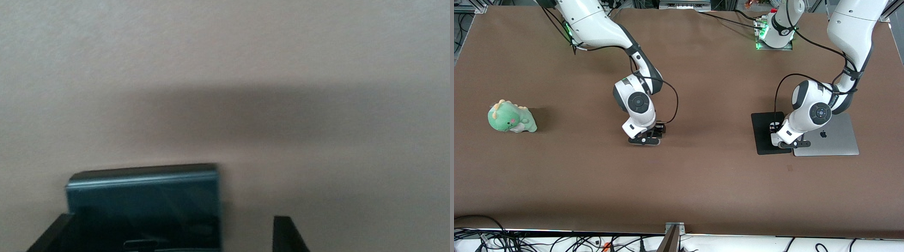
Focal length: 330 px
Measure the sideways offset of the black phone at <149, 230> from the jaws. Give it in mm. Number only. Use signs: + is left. 13
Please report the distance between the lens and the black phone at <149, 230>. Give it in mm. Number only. 157
